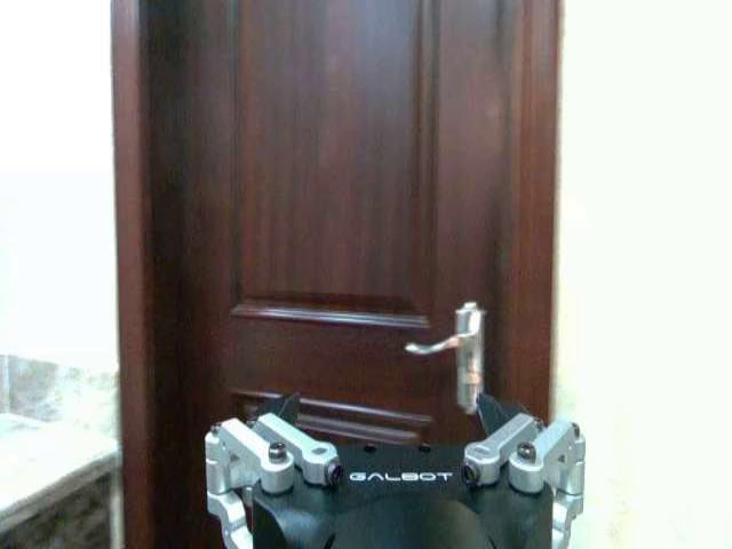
Pixel (174, 388) has a depth from the camera of 836 mm.
Pixel (496, 356) sits 615 mm from the camera.
Taking depth into account, pixel (496, 356) and pixel (471, 395) are 81 mm apart.
Comparing pixel (422, 477) and pixel (508, 203), the smaller distance from the camera belongs to pixel (422, 477).
The camera is separated from pixel (471, 395) by 662 mm.
